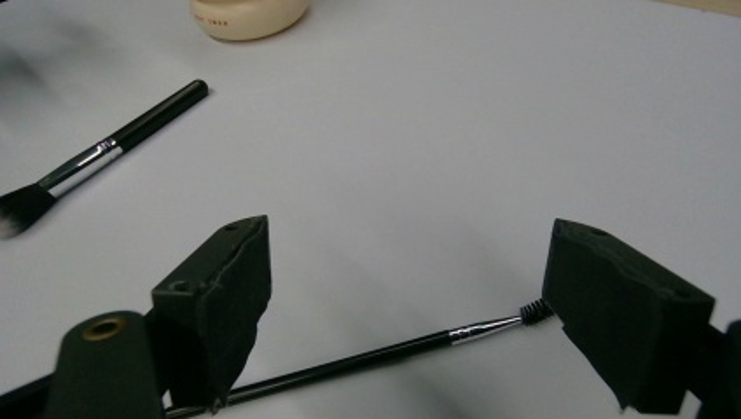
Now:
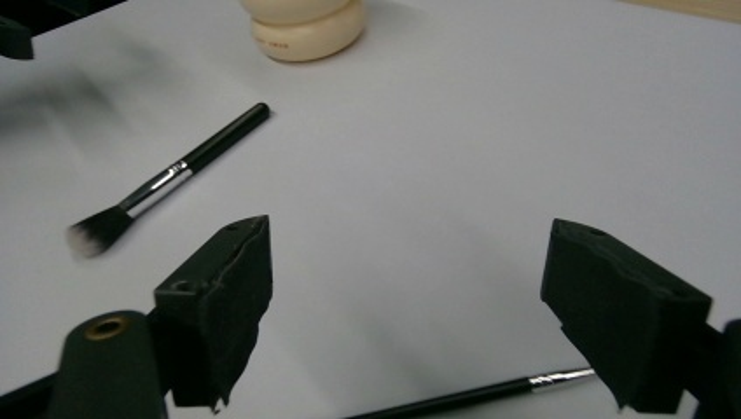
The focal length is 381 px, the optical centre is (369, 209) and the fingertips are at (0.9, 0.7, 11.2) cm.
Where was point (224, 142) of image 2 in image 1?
[158, 119]
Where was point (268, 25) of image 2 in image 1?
[208, 2]
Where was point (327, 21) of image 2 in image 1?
[270, 0]
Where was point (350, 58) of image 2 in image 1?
[295, 37]
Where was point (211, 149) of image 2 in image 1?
[143, 126]
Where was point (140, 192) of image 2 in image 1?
[63, 170]
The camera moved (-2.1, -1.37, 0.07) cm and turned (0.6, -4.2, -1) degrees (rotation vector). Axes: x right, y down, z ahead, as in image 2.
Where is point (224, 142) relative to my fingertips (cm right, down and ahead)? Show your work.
Match in image 1: (158, 119)
Lens distortion: small
Corrected for the turn = (158, 119) rotated by (-0.6, 4.2, 1) degrees = (195, 123)
Parallax in x = 195 - 224 = -29 px
Pixels from centre = 195 - 369 = -174 px
Depth = (focal length * move right - pixels from centre * move ahead) / parallax = (381 * (-2.1) - (-174) * 0.07) / (-29) = (-800.1 - (-12.18)) / (-29) = -787.92 / (-29) = 27.2 cm
Right of the camera = (x - centre x) * depth / focal length = (224 - 369) * 27.2 / 381 = -10.4 cm
Down from the camera = (y - centre y) * depth / focal length = (142 - 209) * 27.2 / 381 = -4.8 cm
From the fingertips = (right, down, depth) - fingertips = (-10.4, -4.8, 27.2) - (0.9, 0.7, 11.2) = (-11.3, -5.5, 16.0) cm
If I closed now, would that point be between the fingertips? no
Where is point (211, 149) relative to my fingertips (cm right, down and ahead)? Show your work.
Match in image 1: (143, 126)
Lens distortion: small
Corrected for the turn = (143, 126) rotated by (-0.6, 4.2, 1) degrees = (181, 130)
Parallax in x = 181 - 211 = -30 px
Pixels from centre = 181 - 369 = -188 px
Depth = (focal length * move right - pixels from centre * move ahead) / parallax = (381 * (-2.1) - (-188) * 0.07) / (-30) = (-800.1 - (-13.16)) / (-30) = -786.94 / (-30) = 26.2 cm
Right of the camera ~ -11.0 cm
Down from the camera ~ -4.2 cm
From the fingertips = (right, down, depth) - fingertips = (-11.0, -4.2, 26.2) - (0.9, 0.7, 11.2) = (-11.9, -4.9, 15.0) cm
If I closed now, would that point be between the fingertips? no
